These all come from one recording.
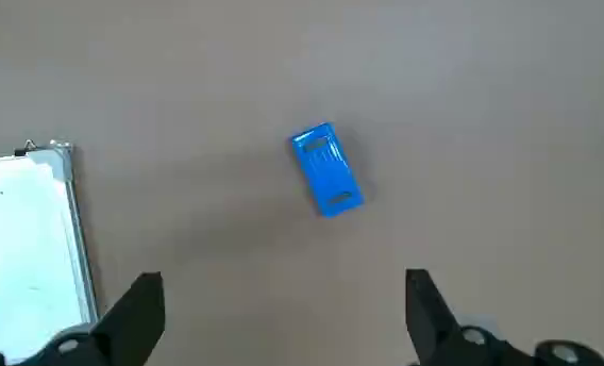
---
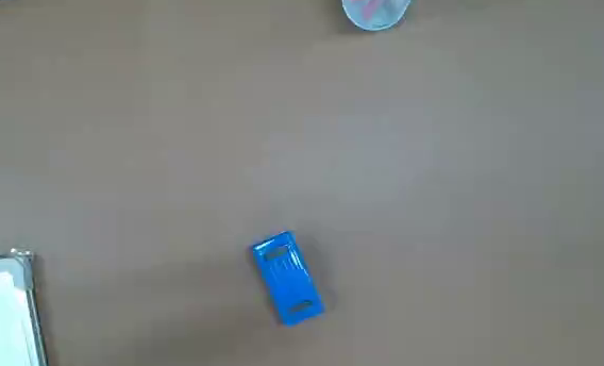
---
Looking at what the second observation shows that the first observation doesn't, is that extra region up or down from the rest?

up

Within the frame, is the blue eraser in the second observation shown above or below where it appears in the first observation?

below

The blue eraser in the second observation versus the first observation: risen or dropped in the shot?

dropped

